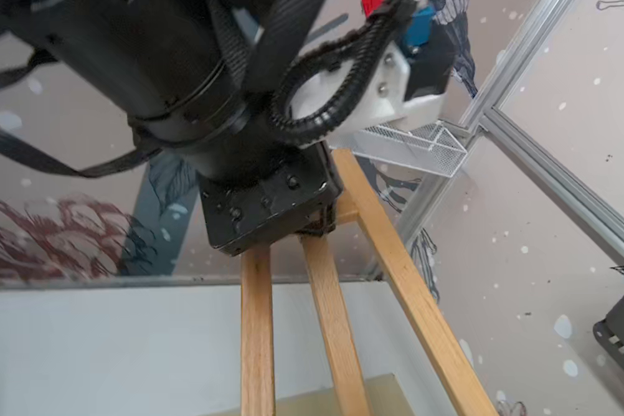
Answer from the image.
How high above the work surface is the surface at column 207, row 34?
0.485 m
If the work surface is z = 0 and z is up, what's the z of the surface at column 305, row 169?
0.444 m
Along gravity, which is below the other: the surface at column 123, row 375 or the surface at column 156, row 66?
the surface at column 123, row 375
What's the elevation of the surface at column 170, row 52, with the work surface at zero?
0.478 m
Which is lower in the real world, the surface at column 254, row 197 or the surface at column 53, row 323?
the surface at column 53, row 323
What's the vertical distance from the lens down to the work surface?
0.539 m
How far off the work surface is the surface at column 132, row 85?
0.464 m
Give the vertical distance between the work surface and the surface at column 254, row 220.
0.417 m
